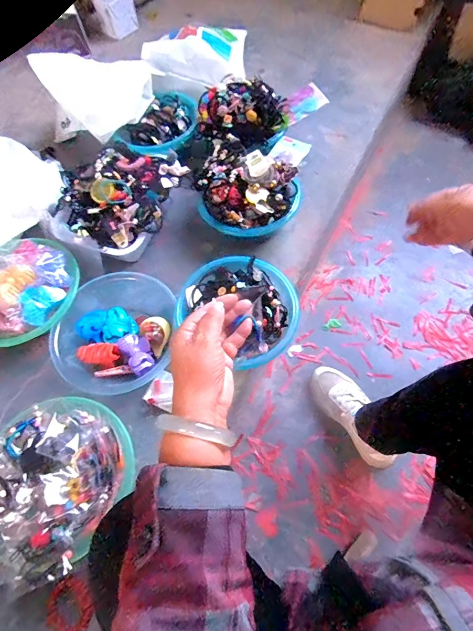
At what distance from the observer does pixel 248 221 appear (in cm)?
71.5

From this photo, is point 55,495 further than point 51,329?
No

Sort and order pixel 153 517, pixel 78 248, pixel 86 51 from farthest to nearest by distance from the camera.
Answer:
1. pixel 86 51
2. pixel 78 248
3. pixel 153 517

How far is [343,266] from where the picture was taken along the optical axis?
3.148 ft

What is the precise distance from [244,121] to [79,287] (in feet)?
1.715

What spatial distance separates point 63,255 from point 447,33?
51.27 inches

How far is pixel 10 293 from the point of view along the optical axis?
0.620 m

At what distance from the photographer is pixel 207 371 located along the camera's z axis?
0.301 metres

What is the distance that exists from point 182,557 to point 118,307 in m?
0.528

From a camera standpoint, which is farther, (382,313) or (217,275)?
(382,313)

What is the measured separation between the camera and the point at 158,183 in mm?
731

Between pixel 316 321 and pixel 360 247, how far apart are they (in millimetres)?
281

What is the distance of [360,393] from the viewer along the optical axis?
75.7cm

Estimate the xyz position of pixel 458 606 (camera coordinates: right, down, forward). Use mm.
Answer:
(133, 175, 199)

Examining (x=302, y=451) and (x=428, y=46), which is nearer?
(x=302, y=451)

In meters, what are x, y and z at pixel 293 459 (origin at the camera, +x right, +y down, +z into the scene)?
(0.130, 0.326, 0.752)

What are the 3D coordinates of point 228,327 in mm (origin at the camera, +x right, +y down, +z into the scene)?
(-9, 14, 379)

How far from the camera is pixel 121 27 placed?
1200 millimetres

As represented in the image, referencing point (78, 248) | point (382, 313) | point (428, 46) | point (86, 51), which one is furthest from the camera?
point (86, 51)

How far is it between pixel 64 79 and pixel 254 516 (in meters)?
1.060

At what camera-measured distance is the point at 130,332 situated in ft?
2.187

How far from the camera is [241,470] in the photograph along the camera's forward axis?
733 mm

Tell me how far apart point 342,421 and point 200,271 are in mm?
464
